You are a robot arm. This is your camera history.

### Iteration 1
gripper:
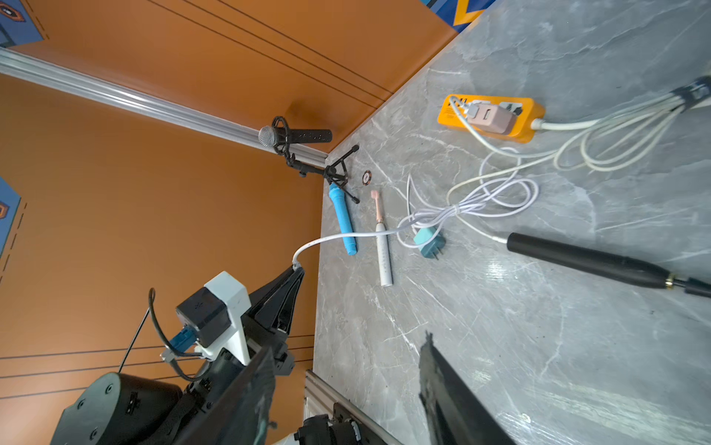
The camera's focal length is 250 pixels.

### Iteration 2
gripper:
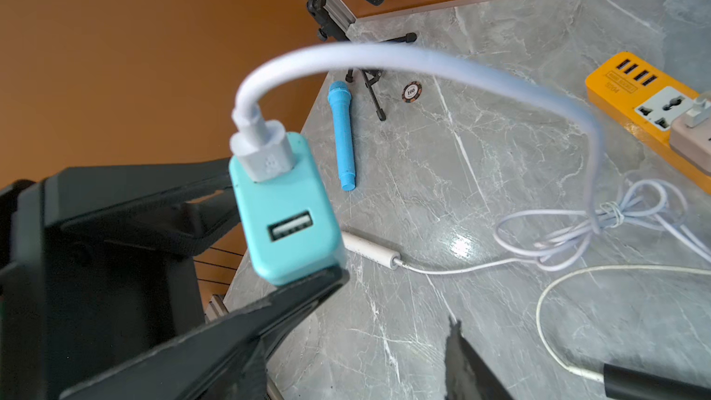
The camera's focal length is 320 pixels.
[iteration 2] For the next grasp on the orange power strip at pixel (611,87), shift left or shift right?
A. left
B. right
B. right
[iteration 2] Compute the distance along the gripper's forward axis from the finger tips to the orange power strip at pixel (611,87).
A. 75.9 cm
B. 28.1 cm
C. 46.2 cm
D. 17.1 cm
B. 28.1 cm
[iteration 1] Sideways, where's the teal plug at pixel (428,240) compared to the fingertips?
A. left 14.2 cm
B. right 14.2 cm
B. right 14.2 cm
